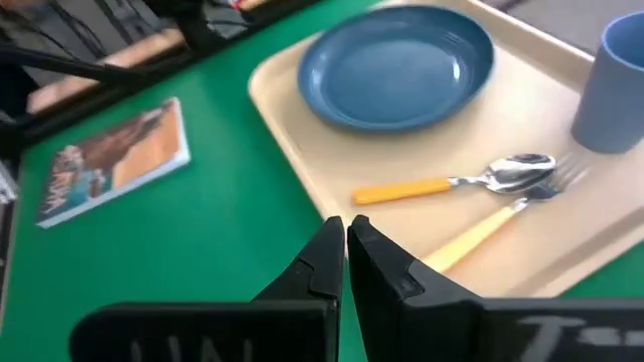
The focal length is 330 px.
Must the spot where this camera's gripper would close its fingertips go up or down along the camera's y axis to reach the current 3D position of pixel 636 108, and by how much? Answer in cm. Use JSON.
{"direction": "up", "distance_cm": 7.9}

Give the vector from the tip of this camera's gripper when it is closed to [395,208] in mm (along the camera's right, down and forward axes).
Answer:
(67, 12, 228)

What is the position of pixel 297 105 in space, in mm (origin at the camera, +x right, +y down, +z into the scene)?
(-33, -105, 459)

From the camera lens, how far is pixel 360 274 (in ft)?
0.275

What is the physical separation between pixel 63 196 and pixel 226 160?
0.826ft

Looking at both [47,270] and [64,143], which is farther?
[64,143]

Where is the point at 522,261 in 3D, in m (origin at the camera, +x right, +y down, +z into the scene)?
(0.177, 0.072, 0.283)

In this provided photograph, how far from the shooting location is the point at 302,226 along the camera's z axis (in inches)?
13.99

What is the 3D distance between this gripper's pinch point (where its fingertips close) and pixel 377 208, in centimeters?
23.9

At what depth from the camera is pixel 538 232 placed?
0.293m

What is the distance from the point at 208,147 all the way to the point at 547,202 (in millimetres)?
407

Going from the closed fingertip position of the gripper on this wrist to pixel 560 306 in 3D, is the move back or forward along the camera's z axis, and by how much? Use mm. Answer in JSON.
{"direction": "back", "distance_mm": 74}

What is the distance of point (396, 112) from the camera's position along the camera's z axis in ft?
1.321

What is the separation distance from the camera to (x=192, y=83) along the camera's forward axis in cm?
54.9

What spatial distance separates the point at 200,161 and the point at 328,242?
0.401 m

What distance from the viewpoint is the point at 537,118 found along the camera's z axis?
1.179ft

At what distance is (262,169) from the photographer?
412 millimetres

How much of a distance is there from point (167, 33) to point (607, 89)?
0.696 metres

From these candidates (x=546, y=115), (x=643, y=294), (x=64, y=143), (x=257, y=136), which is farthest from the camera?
(x=64, y=143)

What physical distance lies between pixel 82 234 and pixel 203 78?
29.7 cm

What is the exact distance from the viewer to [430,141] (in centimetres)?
37.4

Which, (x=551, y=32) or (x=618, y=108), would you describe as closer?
(x=618, y=108)

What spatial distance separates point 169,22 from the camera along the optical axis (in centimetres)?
62.4

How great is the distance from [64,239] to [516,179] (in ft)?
1.802

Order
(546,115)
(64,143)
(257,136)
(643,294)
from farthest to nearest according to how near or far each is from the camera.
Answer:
(64,143) → (257,136) → (546,115) → (643,294)

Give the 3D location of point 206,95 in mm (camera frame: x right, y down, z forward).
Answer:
(-184, -136, 525)
